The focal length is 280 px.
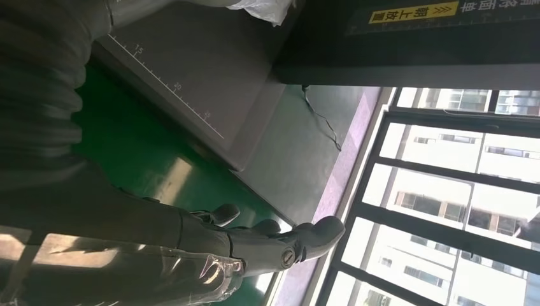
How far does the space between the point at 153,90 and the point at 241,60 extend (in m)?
0.122

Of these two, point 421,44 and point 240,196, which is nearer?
point 421,44

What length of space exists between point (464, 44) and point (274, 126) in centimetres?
28.2

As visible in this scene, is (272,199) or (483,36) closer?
(483,36)

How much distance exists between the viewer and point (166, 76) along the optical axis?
0.264m

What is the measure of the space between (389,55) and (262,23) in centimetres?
16.4

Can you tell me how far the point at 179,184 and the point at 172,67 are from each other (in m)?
0.176

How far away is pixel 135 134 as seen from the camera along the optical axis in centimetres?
32.3

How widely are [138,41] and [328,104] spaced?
45.0 centimetres

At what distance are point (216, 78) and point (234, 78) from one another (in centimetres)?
2.8

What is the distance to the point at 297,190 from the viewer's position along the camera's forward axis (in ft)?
1.883

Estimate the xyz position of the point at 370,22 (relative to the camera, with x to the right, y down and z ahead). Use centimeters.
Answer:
(12.3, -16.2, 32.9)

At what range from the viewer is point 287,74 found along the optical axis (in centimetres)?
38.6

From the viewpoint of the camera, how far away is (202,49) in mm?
290

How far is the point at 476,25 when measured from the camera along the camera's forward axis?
25.9cm

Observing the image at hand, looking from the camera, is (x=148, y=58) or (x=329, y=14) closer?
(x=148, y=58)

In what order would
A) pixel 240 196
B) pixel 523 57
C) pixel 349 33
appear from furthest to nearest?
pixel 240 196 > pixel 349 33 > pixel 523 57

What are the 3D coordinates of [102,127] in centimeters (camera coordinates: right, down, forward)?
(-18.0, -3.2, 29.4)

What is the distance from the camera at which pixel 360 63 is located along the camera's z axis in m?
0.312

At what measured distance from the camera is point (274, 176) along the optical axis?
499 mm

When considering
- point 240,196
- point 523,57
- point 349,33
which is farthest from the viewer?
point 240,196

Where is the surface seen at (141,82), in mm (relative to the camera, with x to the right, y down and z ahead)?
(-116, -68, 249)

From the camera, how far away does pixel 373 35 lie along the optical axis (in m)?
0.319
